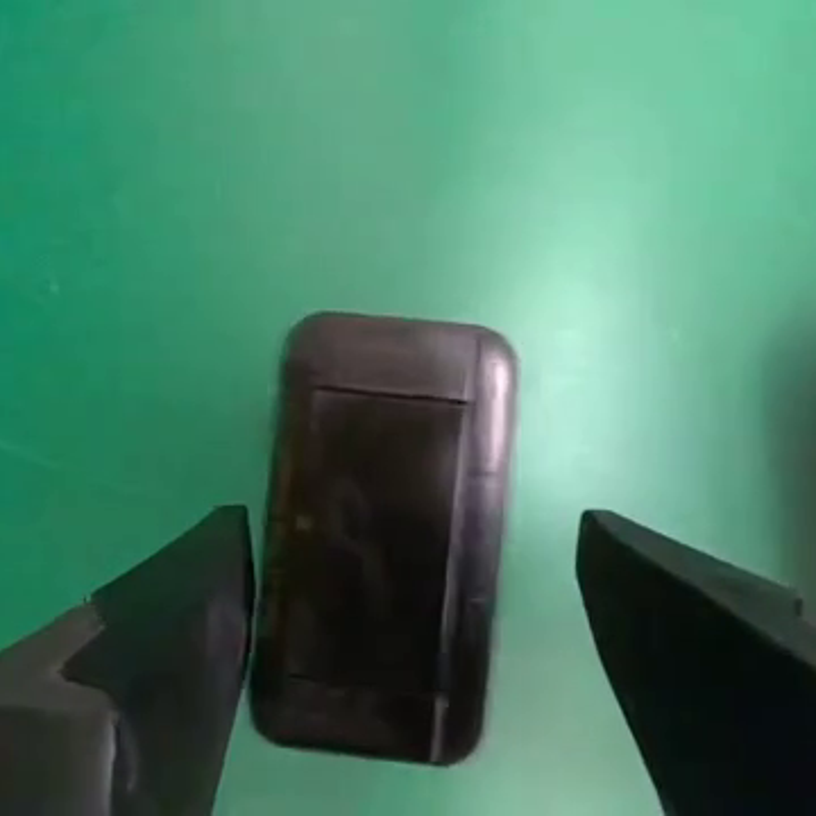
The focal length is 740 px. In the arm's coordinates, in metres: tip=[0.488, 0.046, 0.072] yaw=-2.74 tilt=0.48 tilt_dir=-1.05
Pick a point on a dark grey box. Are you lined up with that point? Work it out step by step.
Dark grey box: at (384, 533)
Going straight down, the gripper lands at: (419, 536)
Offset right in the picture ≈ -0.005 m
Offset up in the picture ≈ 0.001 m
Picture right, in the arm's axes = (cos(yaw), sin(yaw)) = (cos(-2.74), sin(-2.74)) = (-0.920, -0.391)
Picture up, in the arm's axes = (-sin(yaw), cos(yaw)) = (0.391, -0.920)
Move = offset right · picture right + offset up · picture up = -0.005 · (-0.920, -0.391) + 0.001 · (0.391, -0.920) = (0.005, 0.001) m
Target = tip + move = (0.488, 0.046) + (0.005, 0.001) = (0.493, 0.047) m
Length of the move = √(0.005² + 0.001²) = 0.005 m
Lined up (within 0.02 m)? 0.005 < 0.02, so yes
